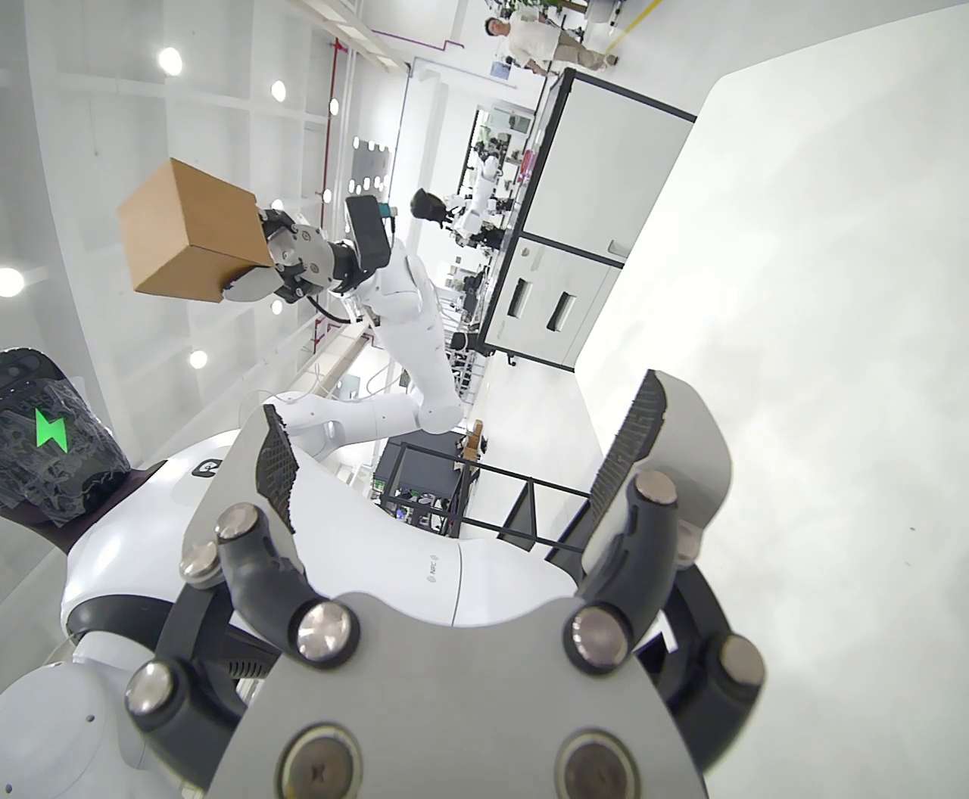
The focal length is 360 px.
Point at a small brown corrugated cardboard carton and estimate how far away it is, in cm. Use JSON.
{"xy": [190, 228], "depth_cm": 26.6}
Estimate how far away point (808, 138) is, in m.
0.340
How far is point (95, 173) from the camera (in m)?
3.135
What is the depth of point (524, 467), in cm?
391.1
